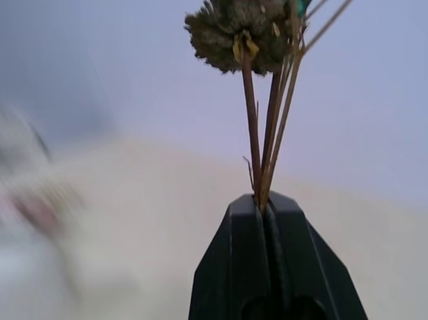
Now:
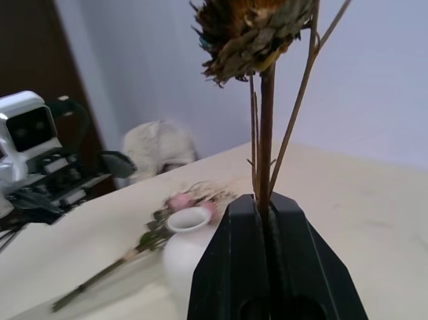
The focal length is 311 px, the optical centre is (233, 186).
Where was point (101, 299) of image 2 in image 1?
out of view
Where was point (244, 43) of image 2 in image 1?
moved
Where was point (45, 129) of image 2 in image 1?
out of view
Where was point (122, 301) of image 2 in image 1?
out of view
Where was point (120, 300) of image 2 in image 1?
out of view
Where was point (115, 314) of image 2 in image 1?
out of view
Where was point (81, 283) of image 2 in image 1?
out of view
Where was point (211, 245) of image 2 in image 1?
on the gripper
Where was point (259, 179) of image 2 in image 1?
on the gripper
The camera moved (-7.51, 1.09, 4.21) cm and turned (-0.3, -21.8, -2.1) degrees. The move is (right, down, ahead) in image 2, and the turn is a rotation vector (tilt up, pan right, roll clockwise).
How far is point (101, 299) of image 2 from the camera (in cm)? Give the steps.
In image 1: out of view, so can't triangulate
Depth ≈ 42.4 cm
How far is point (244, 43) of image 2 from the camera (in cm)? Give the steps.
In image 1: it moved, so can't triangulate
Depth ≈ 7.2 cm
